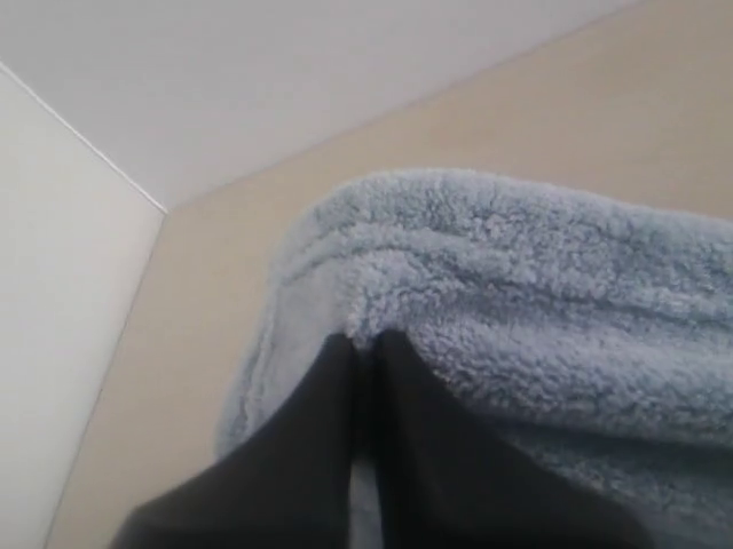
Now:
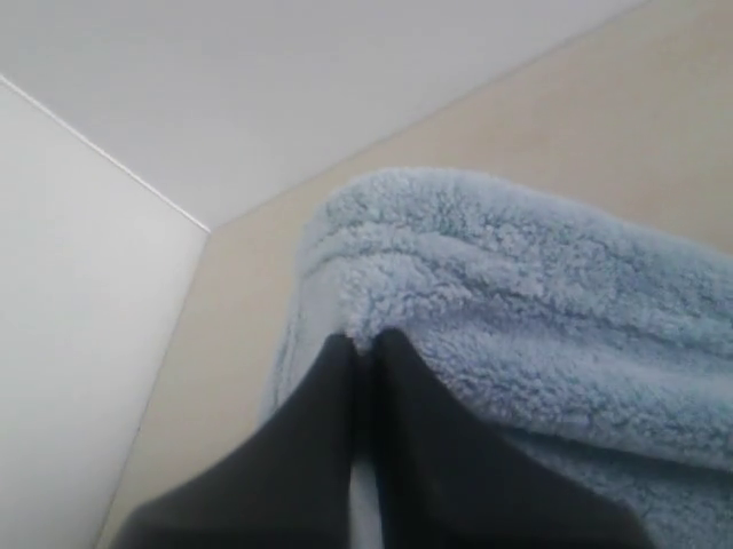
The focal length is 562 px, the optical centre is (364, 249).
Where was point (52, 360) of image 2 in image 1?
[25, 317]
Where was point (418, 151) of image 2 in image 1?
[381, 139]
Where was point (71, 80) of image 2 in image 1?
[51, 50]
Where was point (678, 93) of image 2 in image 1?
[602, 96]
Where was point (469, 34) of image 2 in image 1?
[430, 40]
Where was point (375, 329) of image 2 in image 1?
moved
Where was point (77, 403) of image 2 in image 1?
[48, 360]
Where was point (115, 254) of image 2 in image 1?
[82, 222]
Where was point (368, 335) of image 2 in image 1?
moved
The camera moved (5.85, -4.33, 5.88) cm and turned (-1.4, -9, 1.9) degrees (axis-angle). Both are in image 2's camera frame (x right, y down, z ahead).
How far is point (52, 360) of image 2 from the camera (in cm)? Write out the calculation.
Match in image 1: (25, 317)
Lens distortion: small
Corrected for the turn = (25, 317) rotated by (1.4, 9, -1.9) degrees = (138, 307)
Shift in x = 138 - 52 = 86 px
Pixels from centre = 138 - 364 = -226 px
Depth = (focal length * move right - pixels from centre * move ahead) / shift = (562 * 5.85 - (-226) * 5.88) / 86 = (3287.7 - (-1328.88)) / 86 = 4616.58 / 86 = 53.7 cm
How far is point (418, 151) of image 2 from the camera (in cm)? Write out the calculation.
Match in image 1: (381, 139)
Lens distortion: small
Corrected for the turn = (381, 139) rotated by (1.4, 9, -1.9) degrees = (467, 121)
Shift in x = 467 - 418 = 49 px
Pixels from centre = 467 - 364 = 103 px
Depth = (focal length * move right - pixels from centre * move ahead) / shift = (562 * 5.85 - 103 * 5.88) / 49 = (3287.7 - 605.64) / 49 = 2682.06 / 49 = 54.7 cm
